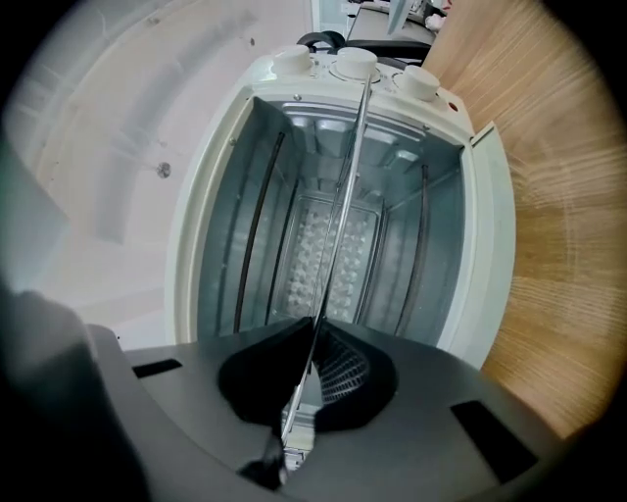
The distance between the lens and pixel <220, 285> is 0.13 metres.
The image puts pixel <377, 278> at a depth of 0.30 metres.
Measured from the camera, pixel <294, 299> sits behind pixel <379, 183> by 0.11 metres.
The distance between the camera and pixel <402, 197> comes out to 0.24 metres.
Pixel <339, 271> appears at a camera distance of 0.33 metres.
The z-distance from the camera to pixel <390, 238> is 0.29 metres.
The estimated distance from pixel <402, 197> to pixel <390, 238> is 0.09 metres.
